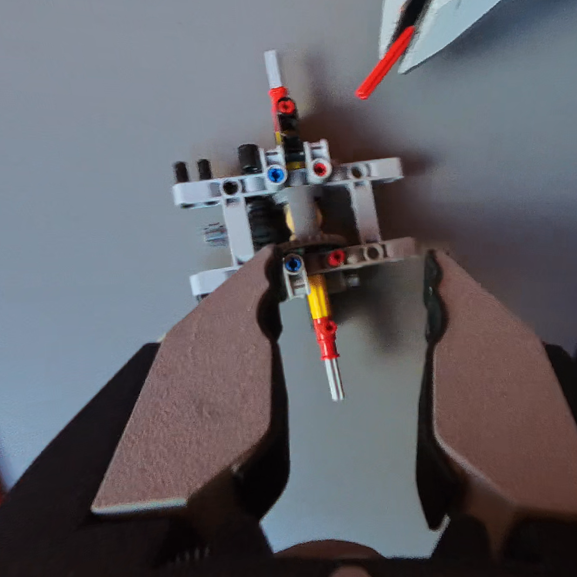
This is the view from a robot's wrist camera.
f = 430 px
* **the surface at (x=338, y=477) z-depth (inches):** 7.0
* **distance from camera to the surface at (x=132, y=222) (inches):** 7.0
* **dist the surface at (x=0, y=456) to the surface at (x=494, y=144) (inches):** 9.1
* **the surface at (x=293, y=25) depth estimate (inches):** 7.2
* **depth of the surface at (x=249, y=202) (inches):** 6.4
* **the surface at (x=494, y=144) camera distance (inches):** 7.4
